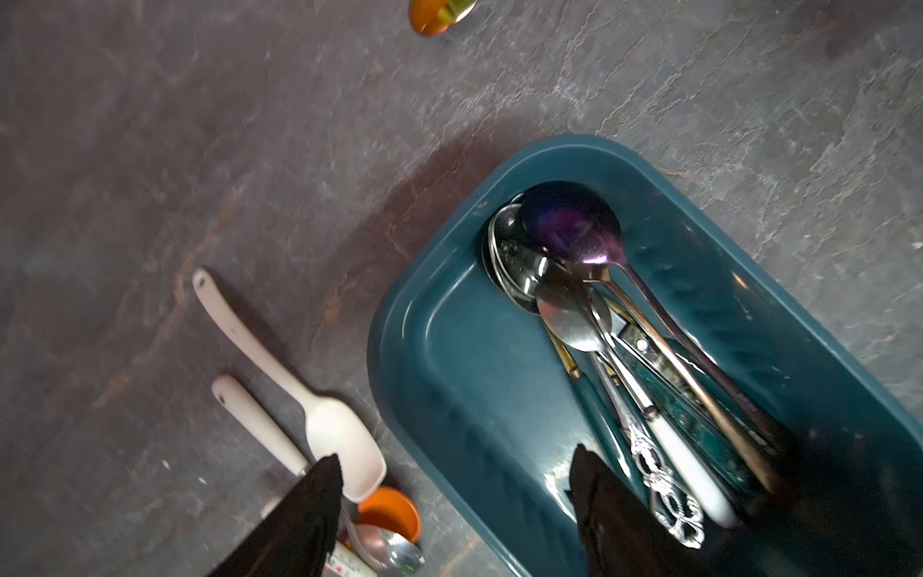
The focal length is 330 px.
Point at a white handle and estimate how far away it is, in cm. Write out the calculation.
Position in the image: (213, 301)
Opposite edges: (192, 276), (311, 411)
Apparent span = √((311 - 192)² + (411 - 276)²) = 180 px
True span ≈ 12.2 cm
Depth = focal length · true span / apparent span = 330 · 12.2 / 180 = 22.4 cm
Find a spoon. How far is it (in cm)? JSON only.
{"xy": [338, 433], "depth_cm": 21.0}
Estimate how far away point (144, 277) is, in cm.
23.4
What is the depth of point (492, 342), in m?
0.211
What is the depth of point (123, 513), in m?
0.229
